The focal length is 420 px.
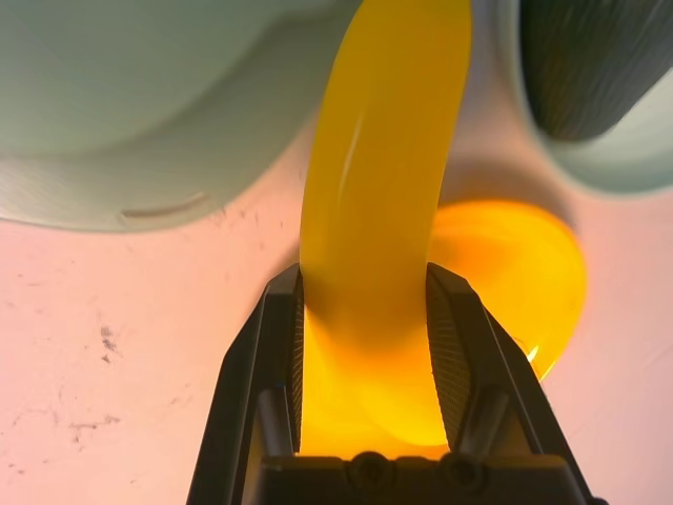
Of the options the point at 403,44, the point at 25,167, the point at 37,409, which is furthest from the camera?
the point at 37,409

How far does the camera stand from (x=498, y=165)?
16.9cm

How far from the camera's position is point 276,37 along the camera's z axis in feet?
0.409

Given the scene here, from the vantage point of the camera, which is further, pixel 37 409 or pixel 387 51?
pixel 37 409

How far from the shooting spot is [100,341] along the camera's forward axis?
0.167m

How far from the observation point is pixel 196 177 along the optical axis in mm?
141

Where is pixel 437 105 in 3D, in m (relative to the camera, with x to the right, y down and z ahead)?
(0.026, -0.035, 0.099)

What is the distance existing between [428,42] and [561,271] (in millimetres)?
155

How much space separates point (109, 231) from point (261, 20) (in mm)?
86

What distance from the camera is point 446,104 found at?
0.328ft

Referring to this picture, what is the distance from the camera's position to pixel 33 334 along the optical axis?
0.157 meters

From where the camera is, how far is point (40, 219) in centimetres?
13.6

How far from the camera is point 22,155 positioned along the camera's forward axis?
12.4cm

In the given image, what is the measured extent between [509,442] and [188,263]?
12.5cm

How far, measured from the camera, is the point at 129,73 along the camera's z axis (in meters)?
0.119

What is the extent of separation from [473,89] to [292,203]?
0.255ft

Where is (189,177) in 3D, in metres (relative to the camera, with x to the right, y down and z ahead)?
(-0.048, -0.025, 0.141)

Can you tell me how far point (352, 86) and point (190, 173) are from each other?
69mm

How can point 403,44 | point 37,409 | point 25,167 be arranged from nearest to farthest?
point 403,44 → point 25,167 → point 37,409

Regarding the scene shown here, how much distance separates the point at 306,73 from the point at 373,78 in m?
0.046

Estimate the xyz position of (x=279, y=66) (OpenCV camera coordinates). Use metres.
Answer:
(-0.016, -0.058, 0.130)
